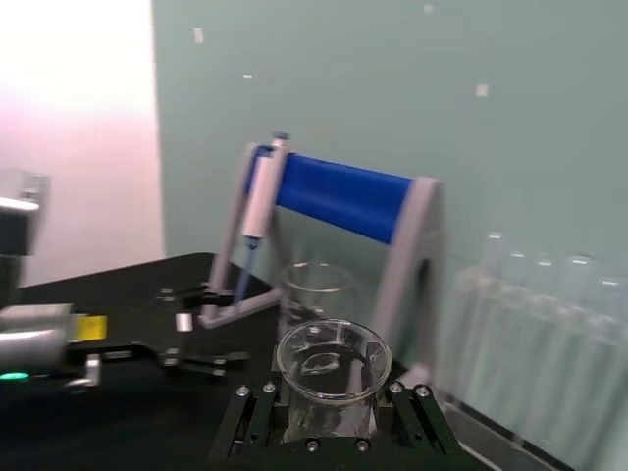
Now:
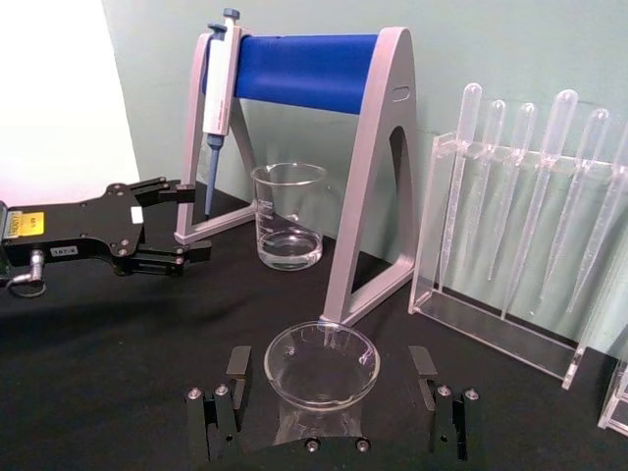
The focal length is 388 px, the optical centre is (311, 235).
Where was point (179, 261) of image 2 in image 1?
[217, 372]
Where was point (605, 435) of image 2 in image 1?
out of view
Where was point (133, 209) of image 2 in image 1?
[179, 316]
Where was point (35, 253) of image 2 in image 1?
[93, 357]
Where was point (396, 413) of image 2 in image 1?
out of view
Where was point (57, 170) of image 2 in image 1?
[91, 231]
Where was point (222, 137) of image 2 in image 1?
[259, 239]
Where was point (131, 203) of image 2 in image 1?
[177, 309]
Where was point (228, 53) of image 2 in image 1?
[274, 169]
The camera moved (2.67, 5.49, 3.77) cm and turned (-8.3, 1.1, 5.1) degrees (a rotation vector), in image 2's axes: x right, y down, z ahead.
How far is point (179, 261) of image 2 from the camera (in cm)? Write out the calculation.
Match in image 1: (217, 372)
Lens distortion: small
With the camera's turn undone = (217, 372) rotated by (8.3, -1.1, -5.1) degrees = (223, 320)
Shift in y = 320 - 261 = 59 px
Pixels from centre = 320 - 235 = 85 px
Depth = (focal length * move down - pixels from centre * move ahead) / shift = (388 * 5.49 - 85 * 3.77) / 59 = (2130.12 - 320.45) / 59 = 1809.67 / 59 = 30.7 cm
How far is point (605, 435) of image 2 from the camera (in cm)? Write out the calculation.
Match in image 1: out of view, so can't triangulate
Depth ≈ 28.2 cm
